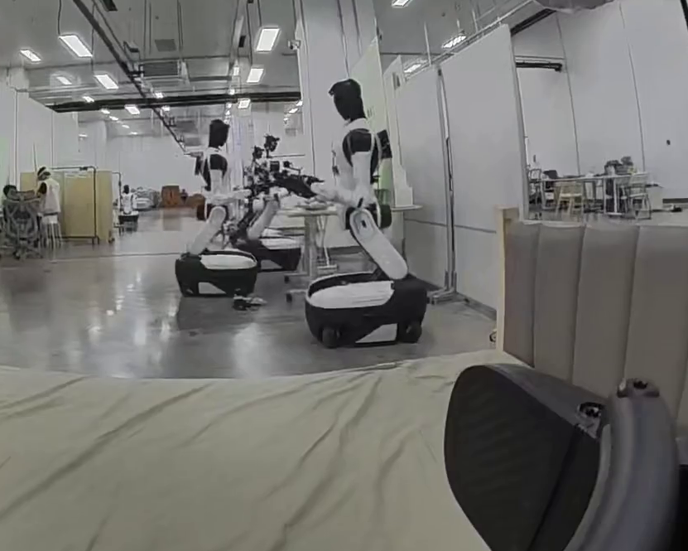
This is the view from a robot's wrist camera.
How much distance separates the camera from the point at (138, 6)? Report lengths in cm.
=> It's roughly 736.8 cm from the lens.
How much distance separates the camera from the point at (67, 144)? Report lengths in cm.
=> It's roughly 736.0 cm from the lens.
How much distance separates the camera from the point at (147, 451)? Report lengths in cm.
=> It's roughly 77.8 cm from the lens.
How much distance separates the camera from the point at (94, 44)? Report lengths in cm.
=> It's roughly 701.2 cm from the lens.
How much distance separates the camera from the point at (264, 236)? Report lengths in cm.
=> It's roughly 566.6 cm from the lens.
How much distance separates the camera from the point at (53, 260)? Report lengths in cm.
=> It's roughly 584.3 cm from the lens.
